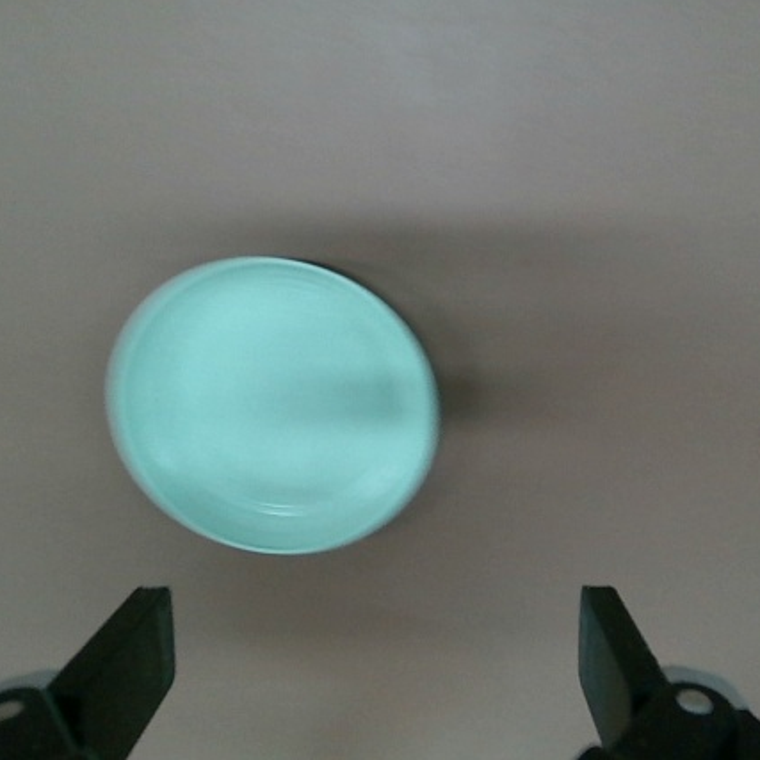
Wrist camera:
the green plate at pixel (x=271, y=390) relative to the jaws, all three axes please
[A] right: 0.09 m; up: 0.01 m; forward: 0.28 m [B] left: 0.09 m; up: 0.01 m; forward: 0.28 m

[B]

